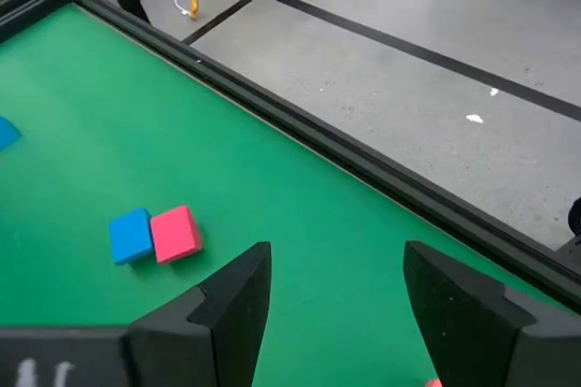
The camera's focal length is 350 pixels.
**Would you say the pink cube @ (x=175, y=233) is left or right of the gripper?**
Left for the pink cube @ (x=175, y=233).

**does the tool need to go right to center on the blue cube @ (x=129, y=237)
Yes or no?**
no

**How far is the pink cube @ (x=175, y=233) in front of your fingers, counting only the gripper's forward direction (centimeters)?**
Approximately 13.3 cm.

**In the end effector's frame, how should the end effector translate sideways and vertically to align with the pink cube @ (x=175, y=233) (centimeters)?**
The gripper should go 10.4 cm left and 6.0 cm down.

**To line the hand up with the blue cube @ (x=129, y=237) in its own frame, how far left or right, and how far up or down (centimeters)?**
Aligning the claw with the blue cube @ (x=129, y=237) in the tool frame takes 14.2 cm left and 6.5 cm down.

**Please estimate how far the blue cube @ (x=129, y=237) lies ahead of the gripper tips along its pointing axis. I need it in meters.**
Approx. 0.138 m.

